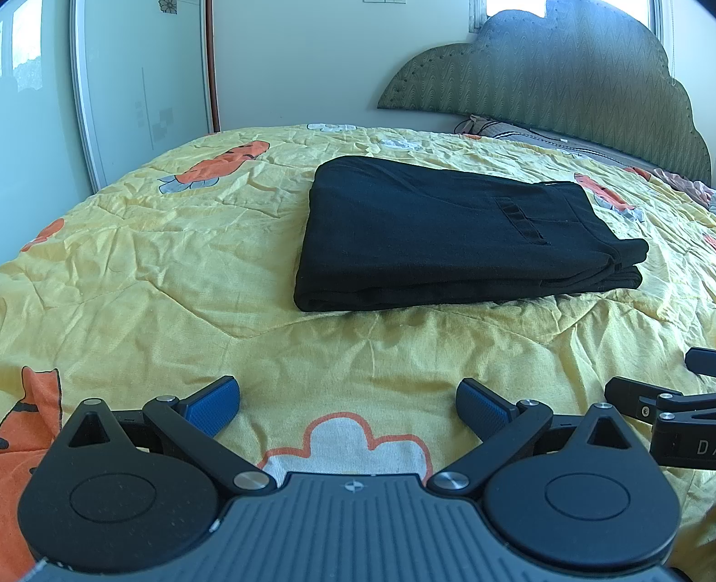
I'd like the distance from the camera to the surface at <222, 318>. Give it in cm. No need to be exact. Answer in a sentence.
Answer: Looking through the camera, the surface at <222, 318> is about 18 cm away.
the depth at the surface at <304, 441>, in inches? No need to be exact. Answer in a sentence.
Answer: The surface at <304, 441> is at a depth of 5 in.
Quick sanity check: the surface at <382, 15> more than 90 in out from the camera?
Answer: no
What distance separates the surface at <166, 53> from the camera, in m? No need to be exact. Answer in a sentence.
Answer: From the viewpoint of this photo, the surface at <166, 53> is 0.87 m away.
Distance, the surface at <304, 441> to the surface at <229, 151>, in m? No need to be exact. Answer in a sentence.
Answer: In the real scene, the surface at <304, 441> and the surface at <229, 151> are separated by 0.50 m, point to point.
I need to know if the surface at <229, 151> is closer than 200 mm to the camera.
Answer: no
